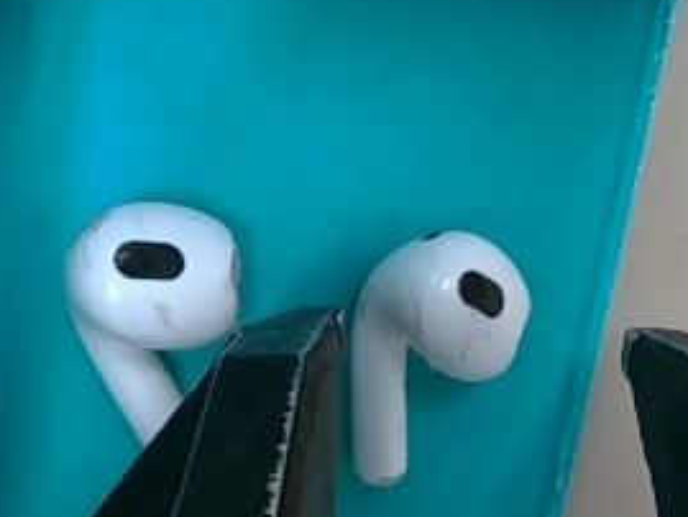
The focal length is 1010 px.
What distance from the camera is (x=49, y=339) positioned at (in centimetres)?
11.0

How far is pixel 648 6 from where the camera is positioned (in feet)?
0.351

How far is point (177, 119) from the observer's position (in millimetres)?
106

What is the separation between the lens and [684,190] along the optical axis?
11.6cm

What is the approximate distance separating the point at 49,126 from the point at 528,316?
0.055 m

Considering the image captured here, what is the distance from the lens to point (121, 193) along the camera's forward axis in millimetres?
107

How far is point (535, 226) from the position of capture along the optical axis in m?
0.112

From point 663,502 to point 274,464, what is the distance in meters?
0.046

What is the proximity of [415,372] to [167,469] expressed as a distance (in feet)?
0.149

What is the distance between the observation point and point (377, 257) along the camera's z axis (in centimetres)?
11.2

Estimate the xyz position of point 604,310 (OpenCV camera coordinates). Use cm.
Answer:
(3.0, 0.6, 11.5)

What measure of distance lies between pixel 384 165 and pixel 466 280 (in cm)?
1.7

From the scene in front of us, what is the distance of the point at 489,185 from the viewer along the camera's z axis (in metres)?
0.111

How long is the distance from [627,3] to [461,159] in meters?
0.024

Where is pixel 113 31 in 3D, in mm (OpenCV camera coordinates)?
(-23, -22, 102)

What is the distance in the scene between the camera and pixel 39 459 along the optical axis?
11.4 centimetres

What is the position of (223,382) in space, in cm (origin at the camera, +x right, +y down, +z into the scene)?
(-1.0, 1.1, 8.6)
